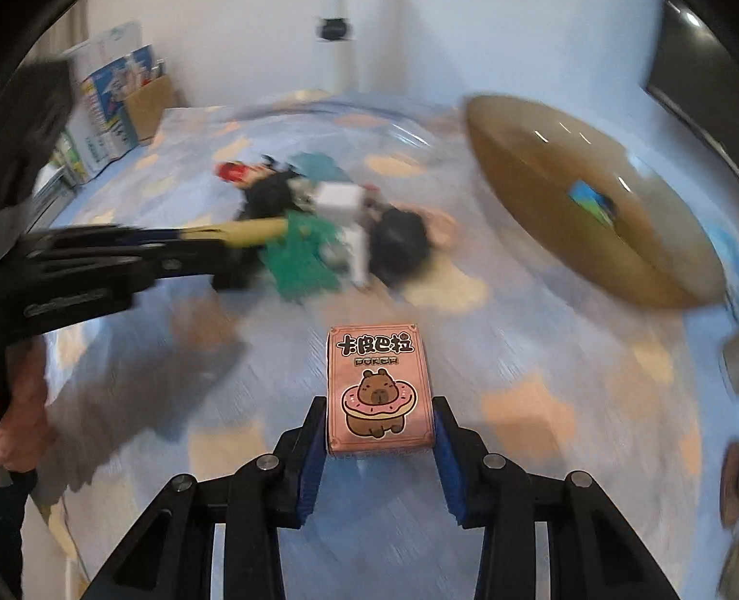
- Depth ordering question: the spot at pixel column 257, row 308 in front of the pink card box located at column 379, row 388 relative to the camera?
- no
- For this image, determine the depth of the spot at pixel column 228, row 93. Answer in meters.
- 0.388 meters
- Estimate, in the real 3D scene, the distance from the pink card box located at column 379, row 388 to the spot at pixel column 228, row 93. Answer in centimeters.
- 55.2 centimeters
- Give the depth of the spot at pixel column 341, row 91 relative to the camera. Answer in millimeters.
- 291 millimeters
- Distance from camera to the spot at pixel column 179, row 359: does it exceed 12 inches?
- no
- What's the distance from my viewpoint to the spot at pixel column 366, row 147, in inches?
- 10.6 inches
